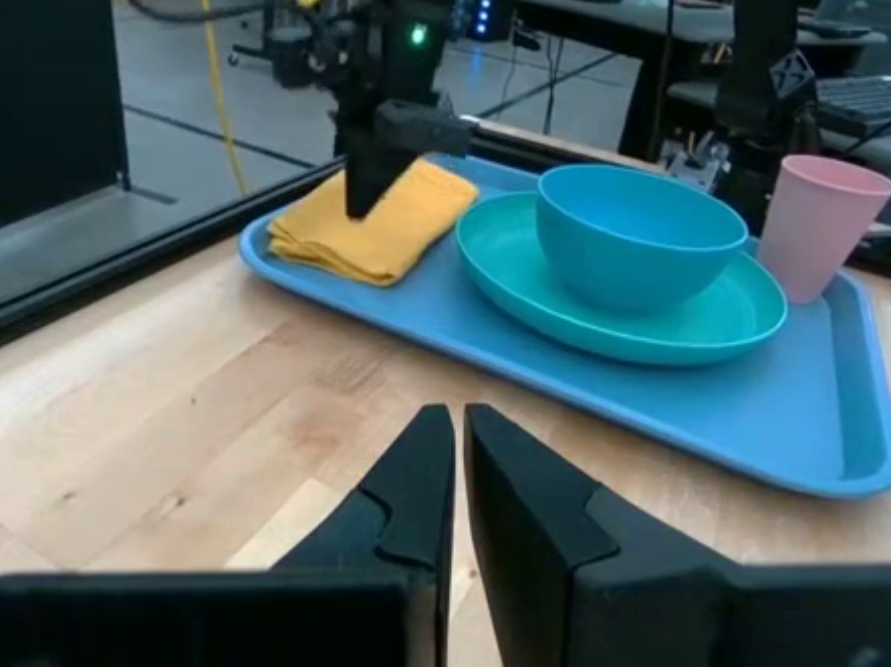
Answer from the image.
Query: Could you tell me the width of the bowl at (x=642, y=250)? (Unit: metres) Just the number.
Result: 0.125
Query: How far does the camera sit from the turquoise plate at (x=615, y=337)? (Unit: metres) Just the number.
Result: 0.406
Query: Along the viewing direction, how far away is the tray at (x=781, y=414)? (Unit: metres) Just the number.
Result: 0.408
